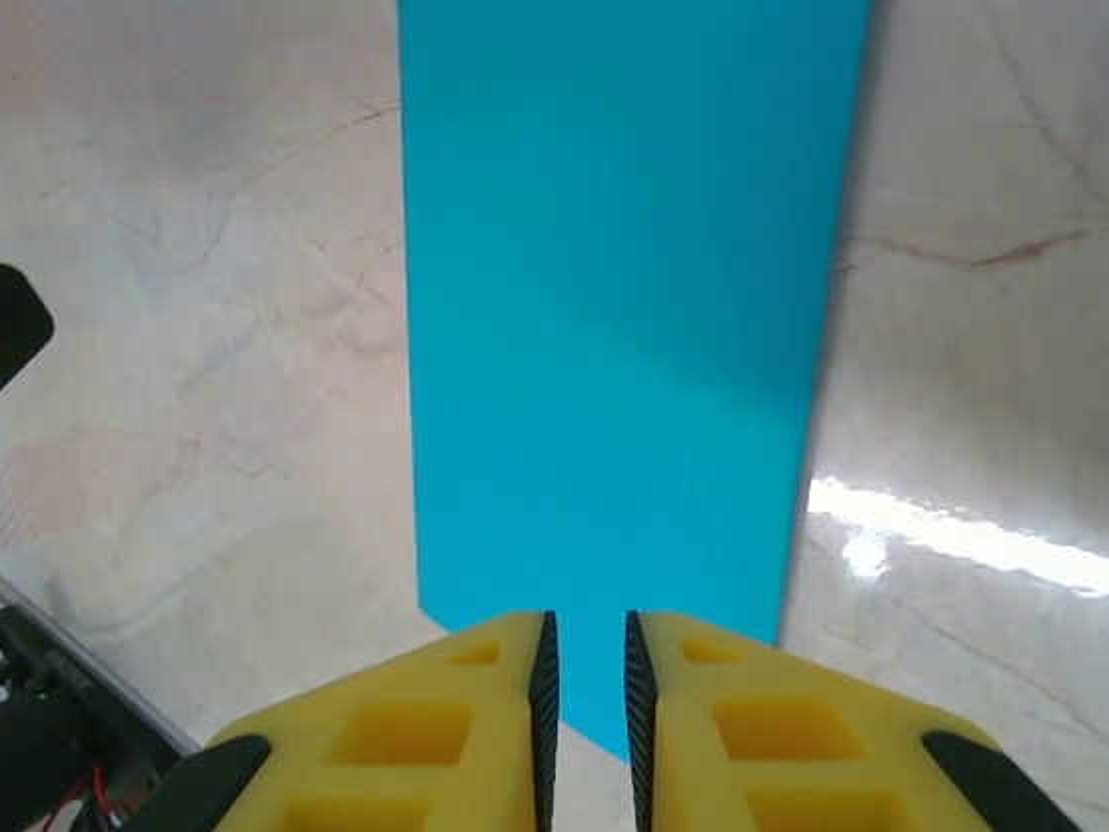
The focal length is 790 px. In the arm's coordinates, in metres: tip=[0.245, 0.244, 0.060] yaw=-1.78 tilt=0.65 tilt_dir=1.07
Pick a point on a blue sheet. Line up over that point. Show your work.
Blue sheet: pixel (630, 47)
Where the gripper would land: (770, 490)
Gap right in the image ≈ -0.027 m
Gap up in the image ≈ 0.072 m
Image right, in the arm's axes = (cos(yaw), sin(yaw)) = (cos(-1.78), sin(-1.78)) = (-0.208, -0.978)
Image up, in the arm's axes = (-sin(yaw), cos(yaw)) = (0.978, -0.208)
Move = gap right × image right + gap up × image up = -0.027 × (-0.208, -0.978) + 0.072 × (0.978, -0.208) = (0.076, 0.011) m
New position = tip + move = (0.245, 0.244) + (0.076, 0.011) = (0.321, 0.255) m
Distance to move = √(0.076² + 0.011²) = 0.077 m
Lined up to begin with (within 0.02 m)? 0.077 ≥ 0.02, so no
